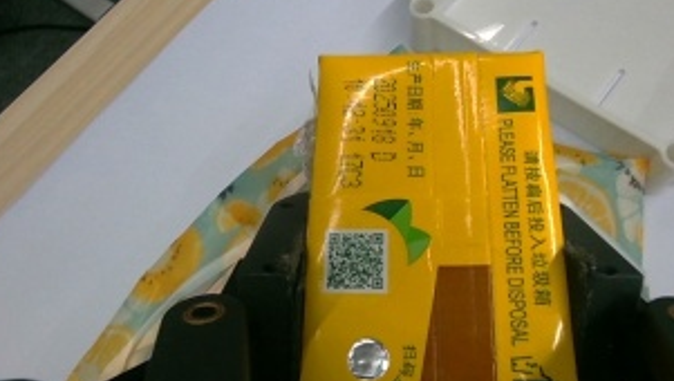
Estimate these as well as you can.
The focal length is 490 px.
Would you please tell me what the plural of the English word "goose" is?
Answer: The plural of "goose" is "geese".
Quick one: the yellow drink carton @ <440, 243> nearer the lens than the spot at pixel <294, 54>? Return a boolean.
Answer: True
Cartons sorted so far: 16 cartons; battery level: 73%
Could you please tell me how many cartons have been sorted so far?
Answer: 16 cartons
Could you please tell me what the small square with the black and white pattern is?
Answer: It is a QR code.
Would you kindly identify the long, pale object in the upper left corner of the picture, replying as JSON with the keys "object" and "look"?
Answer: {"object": "strip or edge that looks like wood", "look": "light tan, running diagonally"}
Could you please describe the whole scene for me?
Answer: A yellow carton with printed text is held between two black gripper fingers above a white surface. Behind it lies a light blue item with a yellow and orange fruit print. A white plastic object is in the upper right, and a tan, wood-like strip crosses the upper left.
What is the depth separation between the spot at pixel <507, 108> and the spot at pixel <619, 162>, the farther of the two, in centimeters? Digits only.
Answer: 15.4
What distance is the spot at pixel <493, 144> from the camera at, in centimeters? Digits only.
Answer: 8.4
